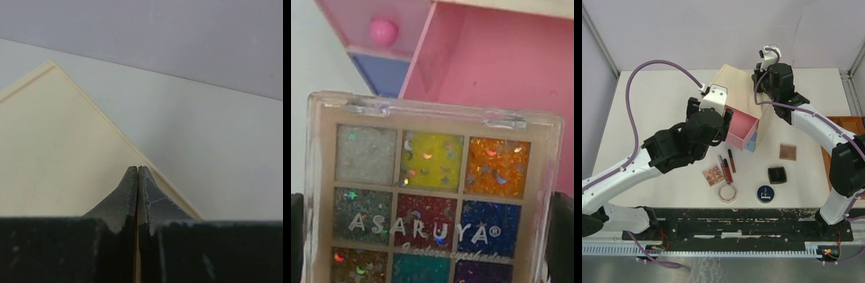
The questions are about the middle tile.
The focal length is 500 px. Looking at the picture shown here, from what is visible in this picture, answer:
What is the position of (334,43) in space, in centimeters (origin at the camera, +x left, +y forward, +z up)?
(10.7, 54.4, 10.7)

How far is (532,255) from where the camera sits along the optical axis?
0.458 ft

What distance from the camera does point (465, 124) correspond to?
0.439 feet

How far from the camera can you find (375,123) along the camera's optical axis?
13.4 cm

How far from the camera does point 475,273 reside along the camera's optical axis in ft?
0.46

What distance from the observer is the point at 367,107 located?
0.438 ft

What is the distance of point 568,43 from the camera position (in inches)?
12.34

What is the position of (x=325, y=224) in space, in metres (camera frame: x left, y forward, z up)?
(0.030, 0.139, -0.023)

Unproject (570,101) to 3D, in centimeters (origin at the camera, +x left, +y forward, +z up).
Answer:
(-8.5, 30.6, 2.5)

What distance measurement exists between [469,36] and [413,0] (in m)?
0.07

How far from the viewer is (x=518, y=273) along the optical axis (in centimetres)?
14.0

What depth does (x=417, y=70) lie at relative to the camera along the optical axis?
0.27 m

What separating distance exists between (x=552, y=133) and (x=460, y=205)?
0.105 feet

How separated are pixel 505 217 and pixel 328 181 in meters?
0.05

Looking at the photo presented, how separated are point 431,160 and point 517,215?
0.03 metres

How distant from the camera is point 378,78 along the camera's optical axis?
38.5cm
